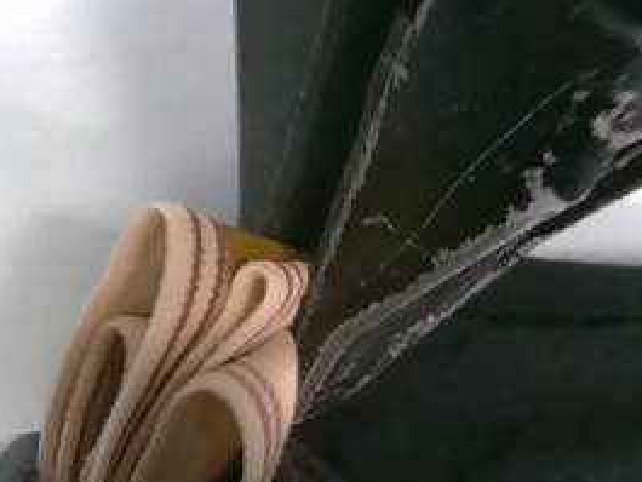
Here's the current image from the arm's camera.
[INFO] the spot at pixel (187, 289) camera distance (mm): 113
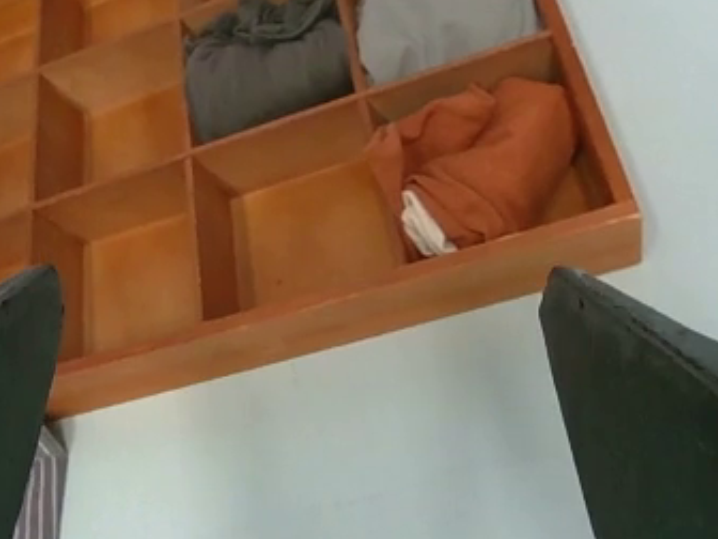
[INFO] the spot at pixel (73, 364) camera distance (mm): 353
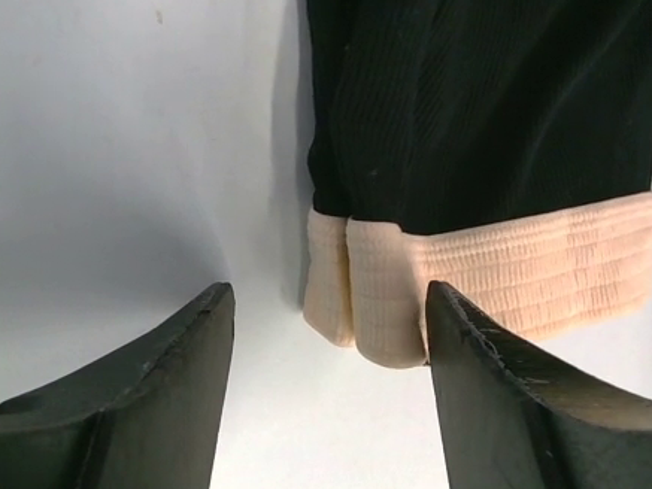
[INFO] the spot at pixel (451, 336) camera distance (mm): 119
